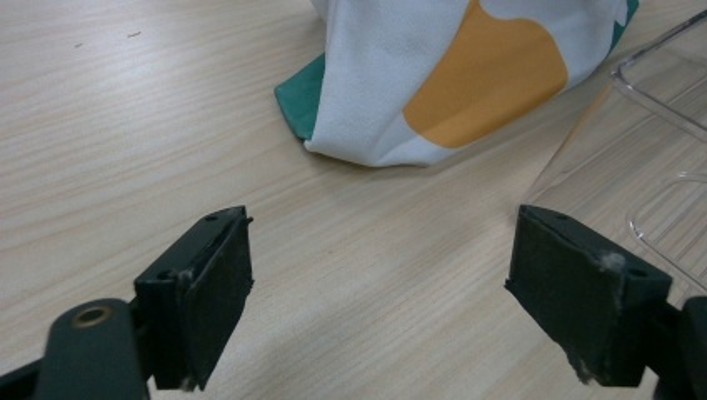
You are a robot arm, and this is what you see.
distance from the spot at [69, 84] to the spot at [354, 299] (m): 0.206
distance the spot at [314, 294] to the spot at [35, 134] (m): 0.165
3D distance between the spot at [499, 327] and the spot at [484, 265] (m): 0.027
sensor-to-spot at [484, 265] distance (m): 0.159
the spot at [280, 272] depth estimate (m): 0.148
